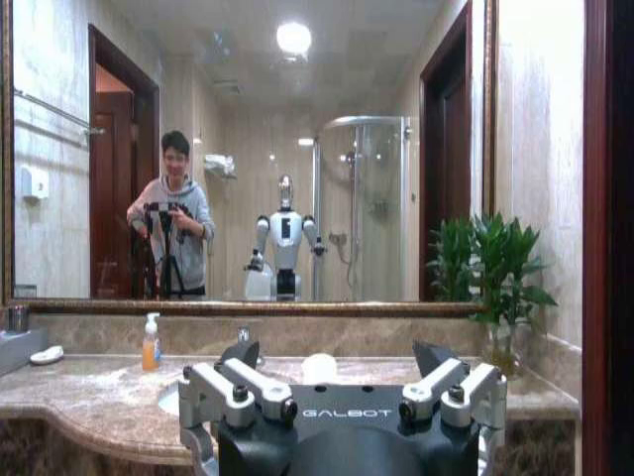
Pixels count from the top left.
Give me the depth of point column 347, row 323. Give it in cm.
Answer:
109.3 cm or so.
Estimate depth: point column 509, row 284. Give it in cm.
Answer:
That's 102.8 cm.
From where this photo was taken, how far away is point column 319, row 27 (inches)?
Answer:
That's 83.2 in.
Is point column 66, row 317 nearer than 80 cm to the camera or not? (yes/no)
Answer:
No
